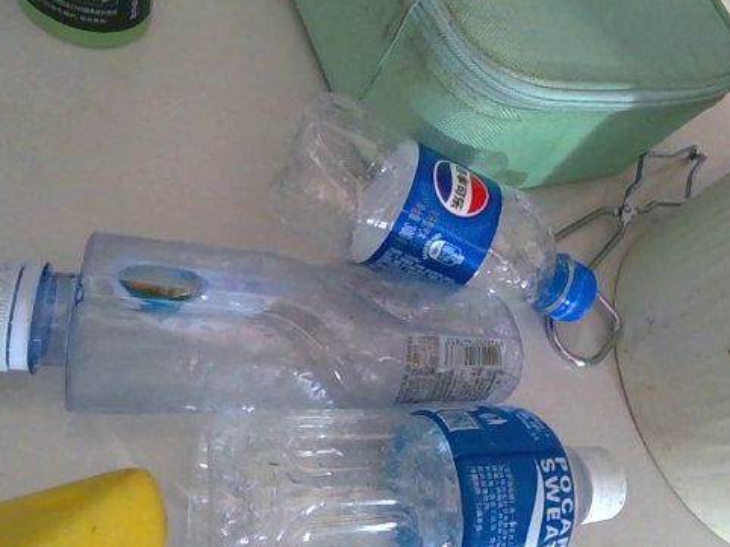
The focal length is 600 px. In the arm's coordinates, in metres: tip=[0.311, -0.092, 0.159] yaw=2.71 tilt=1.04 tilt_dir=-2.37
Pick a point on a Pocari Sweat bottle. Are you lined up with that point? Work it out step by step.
Pocari Sweat bottle: at (321, 508)
Where the gripper would land if lowered vertically: (288, 536)
Gap right in the picture ≈ 0.010 m
Gap up in the picture ≈ 0.008 m
Picture right, in the arm's axes = (cos(yaw), sin(yaw)) = (cos(2.71), sin(2.71)) = (-0.908, 0.418)
Picture up, in the arm's axes = (-sin(yaw), cos(yaw)) = (-0.418, -0.908)
Move = gap right * picture right + gap up * picture up = 0.010 * (-0.908, 0.418) + 0.008 * (-0.418, -0.908) = (-0.012, -0.003) m
Goal = tip + move = (0.311, -0.092) + (-0.012, -0.003) = (0.299, -0.095) m
Length of the move = sqrt((-0.012)^2 + (-0.003)^2) = 0.012 m
Lined up (within 0.02 m)? 0.012 < 0.02, so yes
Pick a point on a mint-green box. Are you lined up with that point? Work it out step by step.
Mint-green box: at (541, 46)
Where the gripper would land if lowered vertically: (288, 536)
Gap right in the picture ≈ 0.071 m
Gap up in the picture ≈ 0.187 m
Picture right, in the arm's axes = (cos(yaw), sin(yaw)) = (cos(2.71), sin(2.71)) = (-0.908, 0.418)
Picture up, in the arm's axes = (-sin(yaw), cos(yaw)) = (-0.418, -0.908)
Move = gap right * picture right + gap up * picture up = 0.071 * (-0.908, 0.418) + 0.187 * (-0.418, -0.908) = (-0.143, -0.140) m
Goal = tip + move = (0.311, -0.092) + (-0.143, -0.140) = (0.168, -0.232) m
Length of the move = sqrt((-0.143)^2 + (-0.140)^2) = 0.200 m
Lined up (within 0.02 m)? 0.200 >= 0.02, so no
